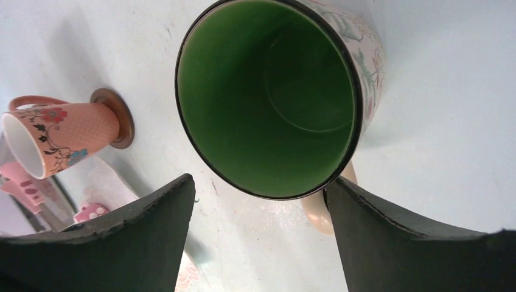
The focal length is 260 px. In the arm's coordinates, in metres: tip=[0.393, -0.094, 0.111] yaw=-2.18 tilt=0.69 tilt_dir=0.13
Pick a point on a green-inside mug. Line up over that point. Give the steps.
Green-inside mug: pixel (280, 65)
Where the gripper would land: (309, 134)
Gap right in the picture ≈ -0.029 m
Gap up in the picture ≈ 0.053 m
Picture right, in the arm's axes = (cos(yaw), sin(yaw)) = (cos(-2.18), sin(-2.18)) = (-0.572, -0.820)
Picture up, in the arm's axes = (-sin(yaw), cos(yaw)) = (0.820, -0.572)
Move = gap right × picture right + gap up × picture up = -0.029 × (-0.572, -0.820) + 0.053 × (0.820, -0.572) = (0.060, -0.007) m
Target = tip + move = (0.393, -0.094) + (0.060, -0.007) = (0.453, -0.101) m
Length of the move = √(0.060² + (-0.007)²) = 0.060 m
Already lined up (within 0.02 m)? 0.060 ≥ 0.02, so no
